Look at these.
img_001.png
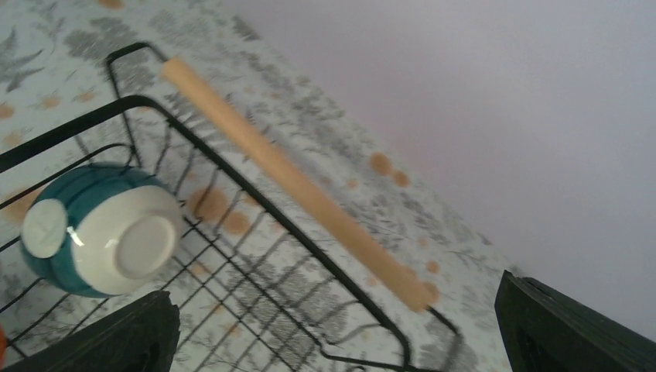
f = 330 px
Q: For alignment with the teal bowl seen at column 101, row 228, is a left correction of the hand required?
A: yes
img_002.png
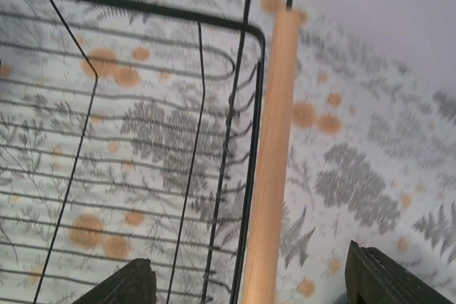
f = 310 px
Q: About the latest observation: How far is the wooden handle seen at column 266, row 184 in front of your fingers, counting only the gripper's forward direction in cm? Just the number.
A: 9.0
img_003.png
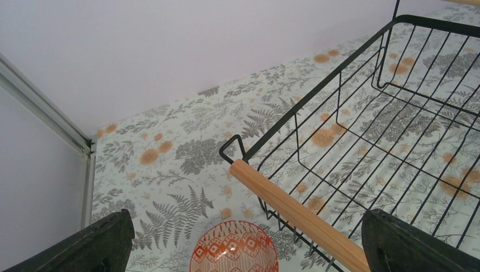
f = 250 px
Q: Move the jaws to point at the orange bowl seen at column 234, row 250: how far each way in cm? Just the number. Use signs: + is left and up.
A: (1.5, -24.1)
